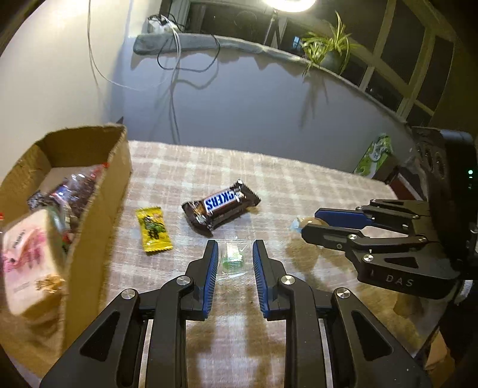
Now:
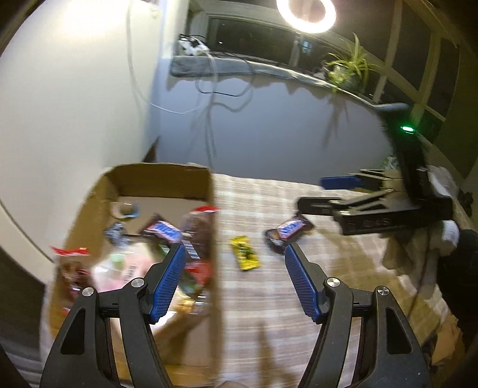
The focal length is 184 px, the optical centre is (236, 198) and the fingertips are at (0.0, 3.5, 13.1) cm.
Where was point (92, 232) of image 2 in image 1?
[18, 202]
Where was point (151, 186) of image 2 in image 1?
[76, 154]
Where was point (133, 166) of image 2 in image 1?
[59, 133]
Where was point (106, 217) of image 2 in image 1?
[34, 187]
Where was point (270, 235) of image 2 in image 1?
[193, 210]
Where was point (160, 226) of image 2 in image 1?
[61, 190]
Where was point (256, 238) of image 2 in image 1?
[174, 213]
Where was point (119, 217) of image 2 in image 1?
[46, 188]
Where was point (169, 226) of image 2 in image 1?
[66, 190]
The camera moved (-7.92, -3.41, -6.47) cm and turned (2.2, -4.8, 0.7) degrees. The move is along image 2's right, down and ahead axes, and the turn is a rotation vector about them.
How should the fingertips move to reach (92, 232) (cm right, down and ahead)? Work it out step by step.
Match in image 1: (18, 202)
Lens distortion: too large to triangulate
Depth ≈ 18.3 cm
Right of the camera ≈ -18.7 cm
Down from the camera ≈ 4.6 cm
From the fingertips = (right, down, depth) − fingertips = (-18.7, 4.6, 18.3) − (0.0, 3.5, 13.1) = (-18.7, 1.1, 5.2) cm
Is that point where the fingertips would close? no
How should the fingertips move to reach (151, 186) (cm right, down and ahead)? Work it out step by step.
Match in image 1: (76, 154)
Lens distortion: too large to triangulate
Depth ≈ 26.8 cm
Right of the camera ≈ -13.4 cm
Down from the camera ≈ -1.8 cm
From the fingertips = (right, down, depth) − fingertips = (-13.4, -1.8, 26.8) − (0.0, 3.5, 13.1) = (-13.4, -5.3, 13.7) cm
Is that point where the fingertips would close? no
